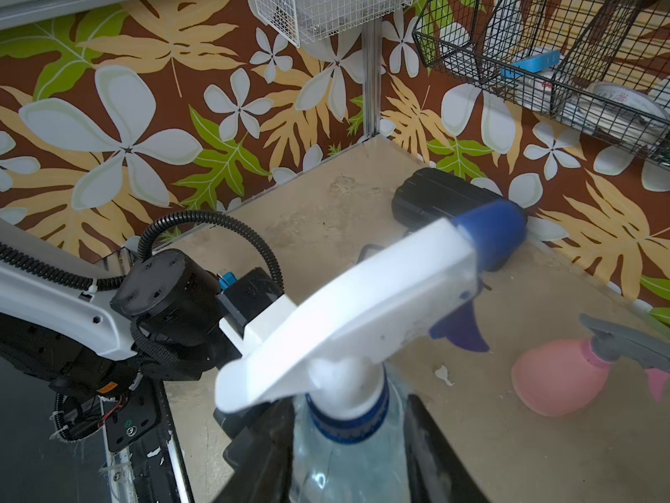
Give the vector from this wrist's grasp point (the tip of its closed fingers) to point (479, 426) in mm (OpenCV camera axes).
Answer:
(203, 184, 301)

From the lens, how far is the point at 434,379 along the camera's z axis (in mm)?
439

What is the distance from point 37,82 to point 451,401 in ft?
2.525

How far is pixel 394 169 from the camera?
2.447 feet

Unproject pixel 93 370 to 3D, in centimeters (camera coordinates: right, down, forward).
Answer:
(-32.3, 14.9, 39.1)

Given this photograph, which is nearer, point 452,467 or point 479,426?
point 452,467

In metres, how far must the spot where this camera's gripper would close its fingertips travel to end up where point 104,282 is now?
0.259

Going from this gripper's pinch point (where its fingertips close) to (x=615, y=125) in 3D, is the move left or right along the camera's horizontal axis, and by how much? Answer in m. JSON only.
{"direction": "right", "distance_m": 0.290}

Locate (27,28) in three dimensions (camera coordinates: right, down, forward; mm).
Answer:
(-424, -287, 408)

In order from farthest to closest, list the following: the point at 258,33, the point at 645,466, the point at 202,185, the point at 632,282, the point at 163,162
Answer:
the point at 202,185 > the point at 163,162 > the point at 258,33 > the point at 632,282 > the point at 645,466

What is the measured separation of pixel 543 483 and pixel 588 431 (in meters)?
0.099

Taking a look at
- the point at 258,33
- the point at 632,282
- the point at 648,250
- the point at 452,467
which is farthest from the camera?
the point at 258,33

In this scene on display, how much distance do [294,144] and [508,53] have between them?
0.509 meters

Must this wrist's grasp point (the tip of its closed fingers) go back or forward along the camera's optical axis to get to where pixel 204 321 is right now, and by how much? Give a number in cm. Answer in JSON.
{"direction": "forward", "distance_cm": 13.4}

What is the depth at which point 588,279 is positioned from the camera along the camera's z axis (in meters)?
0.516

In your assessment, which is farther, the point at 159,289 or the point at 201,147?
the point at 201,147

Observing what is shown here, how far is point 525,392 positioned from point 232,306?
433mm

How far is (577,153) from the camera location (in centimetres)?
45.8

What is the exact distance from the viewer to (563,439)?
1.234 ft

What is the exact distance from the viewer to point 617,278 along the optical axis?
49.5cm

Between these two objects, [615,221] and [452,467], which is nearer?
[452,467]

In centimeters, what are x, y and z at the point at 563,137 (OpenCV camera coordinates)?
(39.1, -18.1, 46.4)

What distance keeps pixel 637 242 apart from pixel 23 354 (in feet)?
2.799

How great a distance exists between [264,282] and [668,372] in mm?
374

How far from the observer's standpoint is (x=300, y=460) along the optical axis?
0.110 meters

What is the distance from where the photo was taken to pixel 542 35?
0.415 metres

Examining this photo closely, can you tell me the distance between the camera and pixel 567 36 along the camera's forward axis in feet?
1.281
